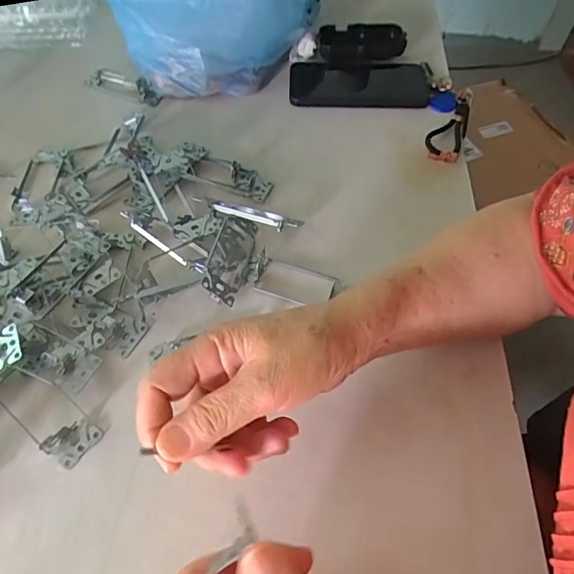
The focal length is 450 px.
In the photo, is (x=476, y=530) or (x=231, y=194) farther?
(x=231, y=194)

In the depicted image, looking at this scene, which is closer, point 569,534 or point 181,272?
point 569,534

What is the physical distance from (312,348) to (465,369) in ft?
0.573

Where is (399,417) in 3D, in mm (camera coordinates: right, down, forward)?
(84, 97, 338)

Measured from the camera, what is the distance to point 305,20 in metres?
0.554

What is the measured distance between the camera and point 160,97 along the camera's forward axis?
1.822ft

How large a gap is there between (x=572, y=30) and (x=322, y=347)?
179.8cm

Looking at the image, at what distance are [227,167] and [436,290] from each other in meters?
0.272

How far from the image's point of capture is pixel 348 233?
454mm

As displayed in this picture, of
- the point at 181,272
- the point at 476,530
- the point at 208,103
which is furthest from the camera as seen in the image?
the point at 208,103

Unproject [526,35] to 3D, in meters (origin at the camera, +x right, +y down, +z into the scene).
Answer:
(0.875, -0.918, 1.660)

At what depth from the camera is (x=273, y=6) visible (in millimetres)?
510

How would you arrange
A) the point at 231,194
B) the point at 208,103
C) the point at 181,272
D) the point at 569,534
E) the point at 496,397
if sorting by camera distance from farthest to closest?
1. the point at 208,103
2. the point at 231,194
3. the point at 181,272
4. the point at 496,397
5. the point at 569,534

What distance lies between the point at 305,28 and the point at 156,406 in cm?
50.8

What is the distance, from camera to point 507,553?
11.82 inches

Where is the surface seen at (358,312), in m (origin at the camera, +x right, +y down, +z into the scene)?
(0.045, 0.016, 0.282)

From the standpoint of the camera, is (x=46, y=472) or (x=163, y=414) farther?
(x=46, y=472)

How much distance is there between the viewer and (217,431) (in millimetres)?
242

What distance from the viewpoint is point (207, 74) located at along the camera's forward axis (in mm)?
520

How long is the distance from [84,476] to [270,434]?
148mm

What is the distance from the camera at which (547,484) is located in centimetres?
38.2

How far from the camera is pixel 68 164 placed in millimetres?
487

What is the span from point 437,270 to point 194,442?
197mm
